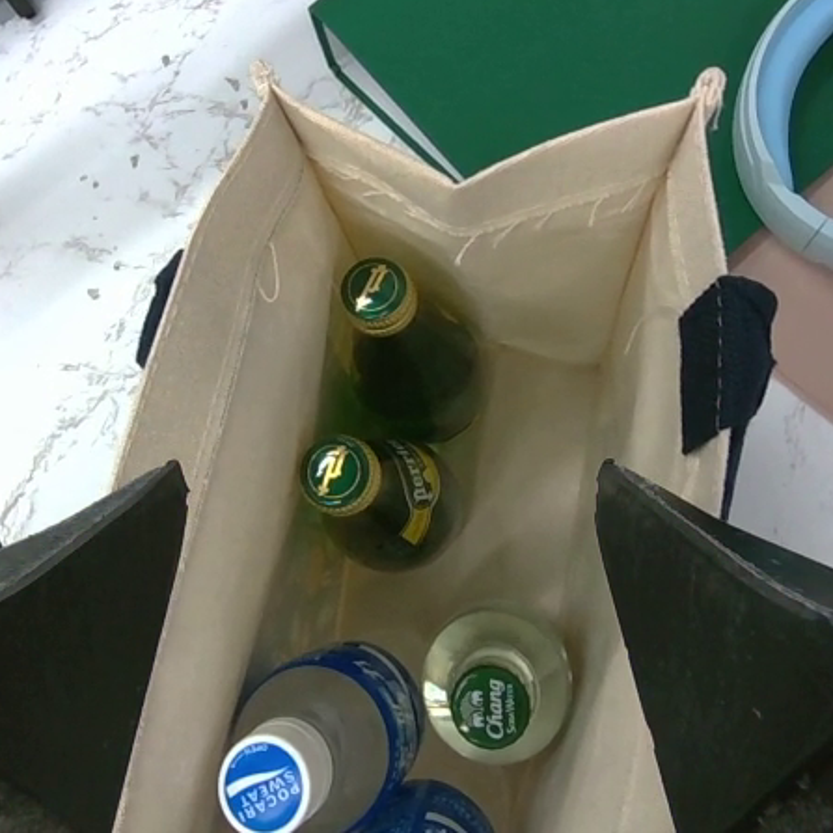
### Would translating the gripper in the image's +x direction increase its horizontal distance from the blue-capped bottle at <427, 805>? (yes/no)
No

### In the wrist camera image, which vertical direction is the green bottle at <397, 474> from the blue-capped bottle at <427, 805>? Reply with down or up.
Up

